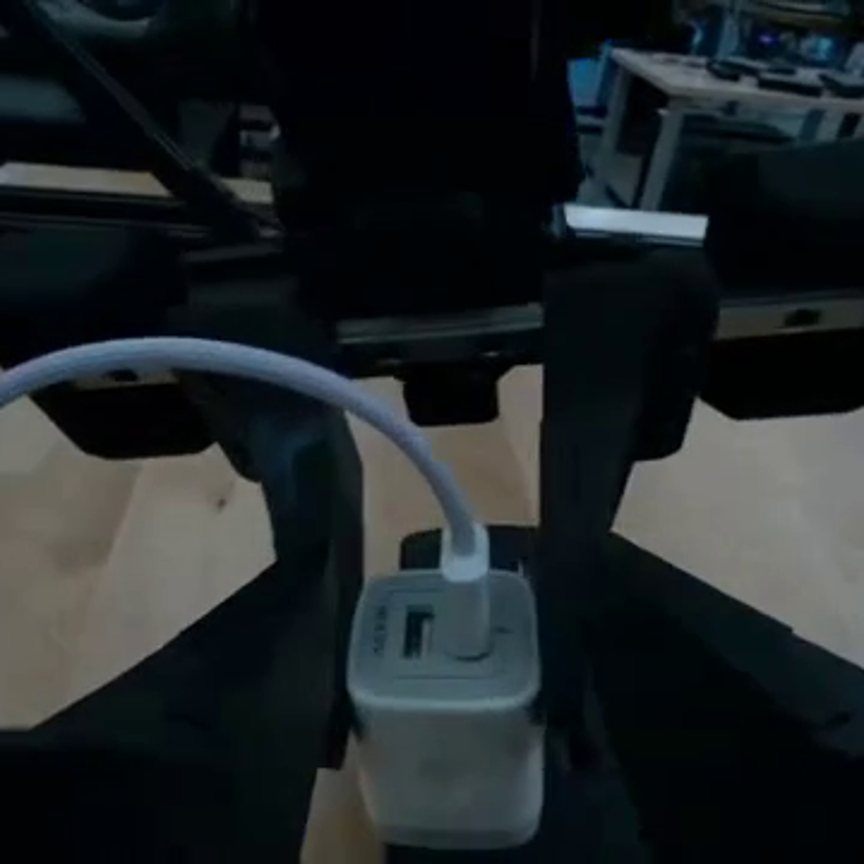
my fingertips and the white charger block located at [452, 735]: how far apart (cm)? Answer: roughly 3 cm
